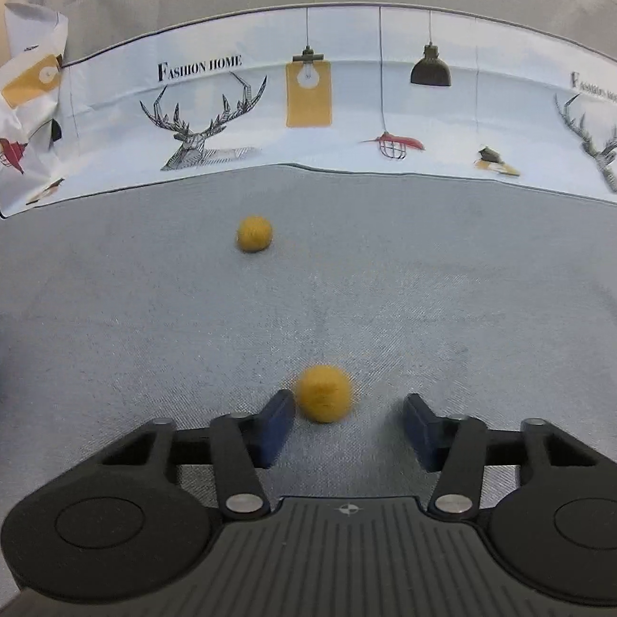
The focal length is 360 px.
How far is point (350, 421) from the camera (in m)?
0.153
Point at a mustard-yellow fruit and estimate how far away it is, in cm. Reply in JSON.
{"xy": [323, 388], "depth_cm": 14.9}
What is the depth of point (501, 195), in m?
0.325
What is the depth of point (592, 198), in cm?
36.0
